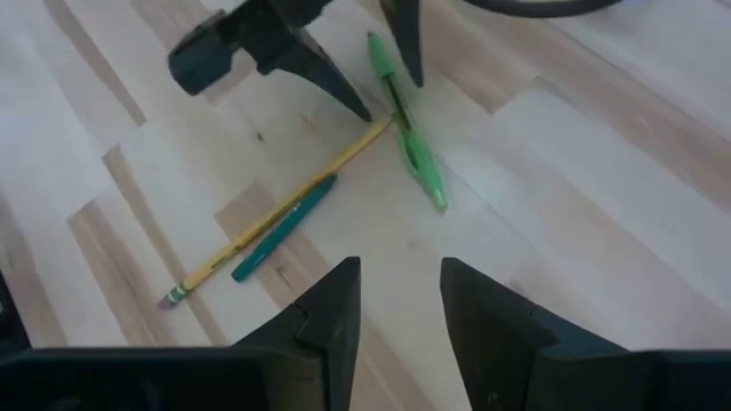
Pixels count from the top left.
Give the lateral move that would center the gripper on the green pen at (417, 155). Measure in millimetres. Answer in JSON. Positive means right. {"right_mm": 21}
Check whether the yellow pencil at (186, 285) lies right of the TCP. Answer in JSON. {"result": false}
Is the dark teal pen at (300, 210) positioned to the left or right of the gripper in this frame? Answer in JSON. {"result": "left"}
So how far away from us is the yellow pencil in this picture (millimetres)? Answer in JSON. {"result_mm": 233}
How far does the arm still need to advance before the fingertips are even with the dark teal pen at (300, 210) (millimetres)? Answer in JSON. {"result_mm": 122}
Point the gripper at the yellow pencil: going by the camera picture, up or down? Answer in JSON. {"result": "down"}
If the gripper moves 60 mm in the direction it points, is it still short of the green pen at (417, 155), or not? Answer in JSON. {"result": true}
